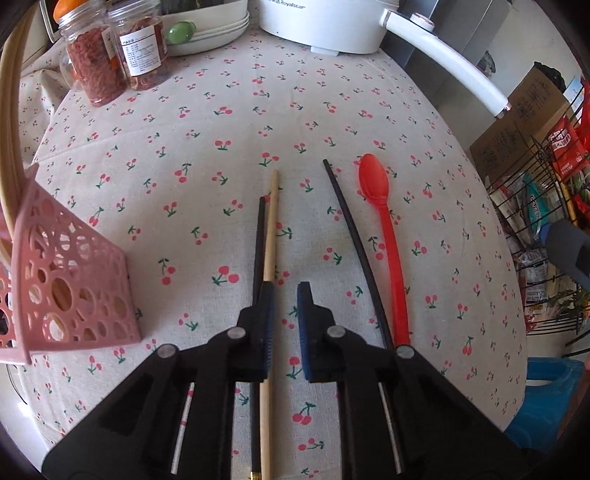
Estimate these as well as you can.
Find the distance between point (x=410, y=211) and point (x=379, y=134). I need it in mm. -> 90 mm
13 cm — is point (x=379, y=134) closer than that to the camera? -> No
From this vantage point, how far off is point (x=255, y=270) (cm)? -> 14.1 cm
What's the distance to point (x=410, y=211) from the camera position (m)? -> 0.175 m
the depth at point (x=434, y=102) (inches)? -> 26.4 in
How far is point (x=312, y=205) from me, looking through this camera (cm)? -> 16.5 cm
